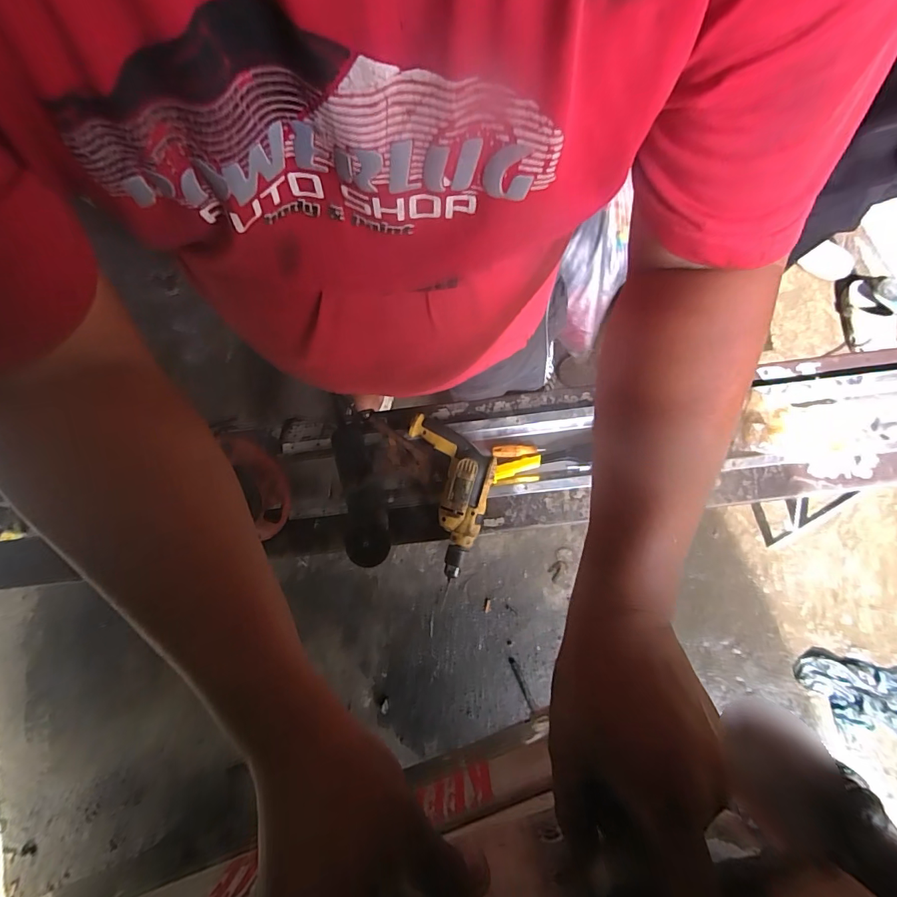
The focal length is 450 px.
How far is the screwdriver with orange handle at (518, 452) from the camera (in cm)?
87.4
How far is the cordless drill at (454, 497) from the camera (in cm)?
83.8
